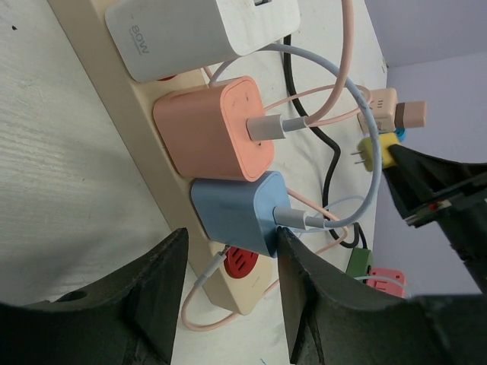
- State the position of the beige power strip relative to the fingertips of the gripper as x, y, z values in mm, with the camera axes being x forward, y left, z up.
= (-17, 45, 62)
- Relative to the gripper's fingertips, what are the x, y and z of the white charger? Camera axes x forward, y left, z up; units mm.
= (-46, 21, 75)
